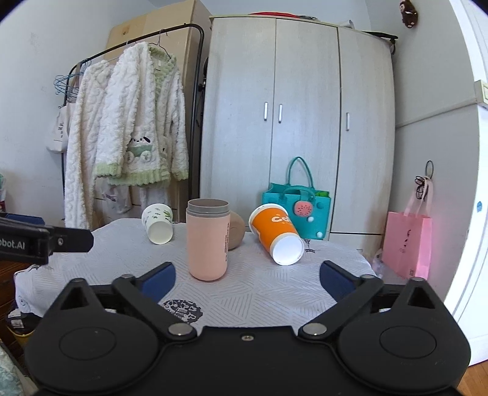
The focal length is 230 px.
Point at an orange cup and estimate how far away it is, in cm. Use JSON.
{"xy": [277, 233], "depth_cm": 39.0}
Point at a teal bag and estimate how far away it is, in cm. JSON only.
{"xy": [296, 213], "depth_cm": 92.7}
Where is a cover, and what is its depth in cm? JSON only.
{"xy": [236, 231], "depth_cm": 42.5}
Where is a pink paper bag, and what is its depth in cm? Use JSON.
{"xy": [407, 243], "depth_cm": 77.3}
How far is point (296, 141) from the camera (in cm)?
107.0
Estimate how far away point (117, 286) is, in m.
0.073
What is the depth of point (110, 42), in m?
1.131
